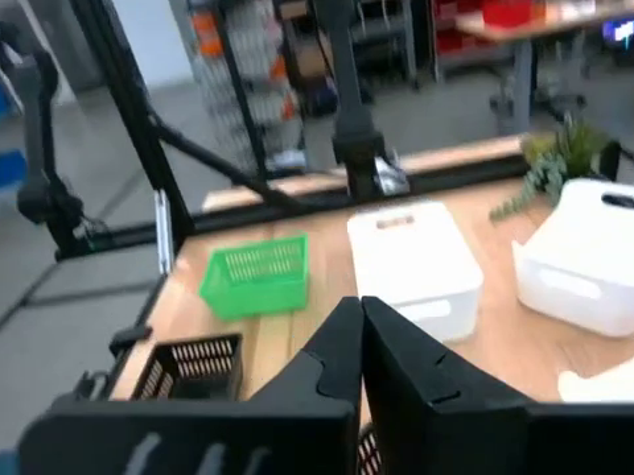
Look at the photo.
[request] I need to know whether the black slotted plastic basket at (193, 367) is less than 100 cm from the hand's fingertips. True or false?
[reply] True
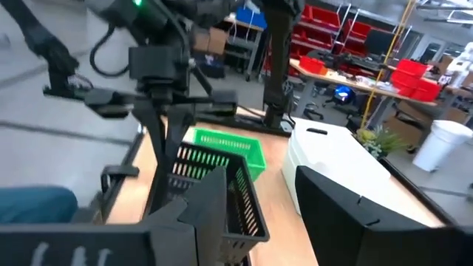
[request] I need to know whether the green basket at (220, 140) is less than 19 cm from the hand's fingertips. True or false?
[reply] False
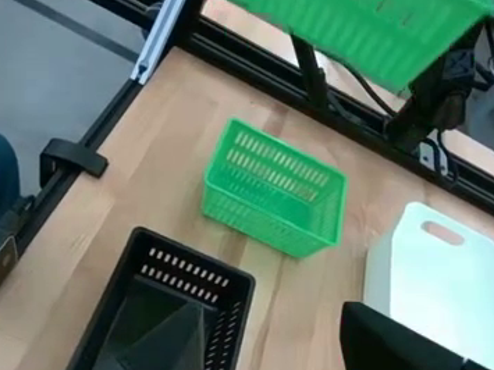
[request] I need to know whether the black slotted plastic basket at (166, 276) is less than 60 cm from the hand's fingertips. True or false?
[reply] True
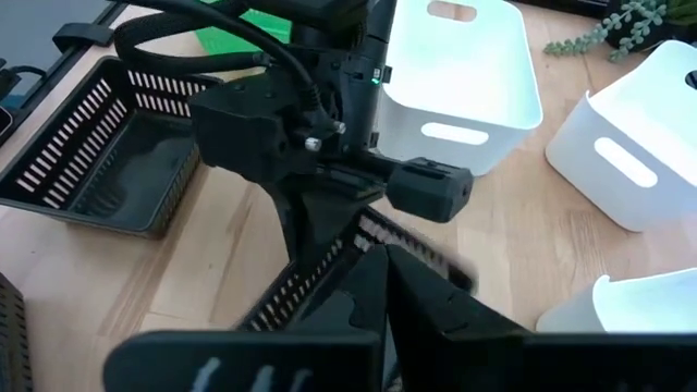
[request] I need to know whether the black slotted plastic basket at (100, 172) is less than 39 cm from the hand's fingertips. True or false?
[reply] True
